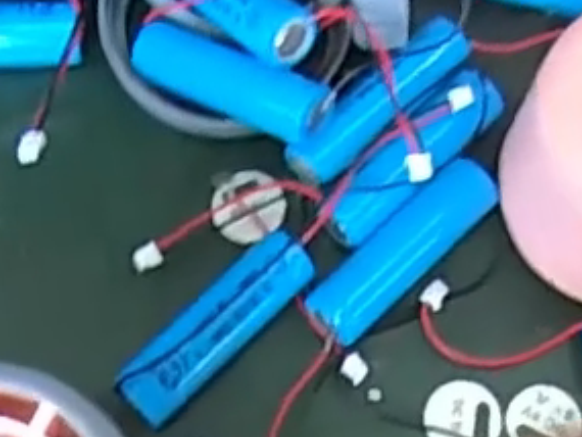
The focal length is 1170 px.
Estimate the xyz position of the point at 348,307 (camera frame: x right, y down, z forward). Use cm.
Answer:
(1.3, 2.0, 25.7)

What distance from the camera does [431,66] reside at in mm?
267

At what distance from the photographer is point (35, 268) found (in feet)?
0.881

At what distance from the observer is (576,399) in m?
0.257

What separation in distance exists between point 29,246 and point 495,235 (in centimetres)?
10.6

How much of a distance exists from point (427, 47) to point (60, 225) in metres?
0.094

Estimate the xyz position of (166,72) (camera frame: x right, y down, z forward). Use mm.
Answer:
(-29, -34, 271)

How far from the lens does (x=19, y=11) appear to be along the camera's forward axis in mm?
272

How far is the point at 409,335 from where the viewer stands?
0.260 metres

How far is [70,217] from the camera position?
0.271 m

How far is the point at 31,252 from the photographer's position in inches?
10.58

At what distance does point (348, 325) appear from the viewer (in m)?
0.256

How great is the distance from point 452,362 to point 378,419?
0.068 feet

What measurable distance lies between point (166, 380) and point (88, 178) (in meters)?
0.056

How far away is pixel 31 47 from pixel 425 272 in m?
0.105

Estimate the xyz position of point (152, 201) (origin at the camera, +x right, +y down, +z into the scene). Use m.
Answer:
(-0.032, -0.004, 0.274)

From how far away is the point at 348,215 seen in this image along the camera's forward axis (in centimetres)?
26.1
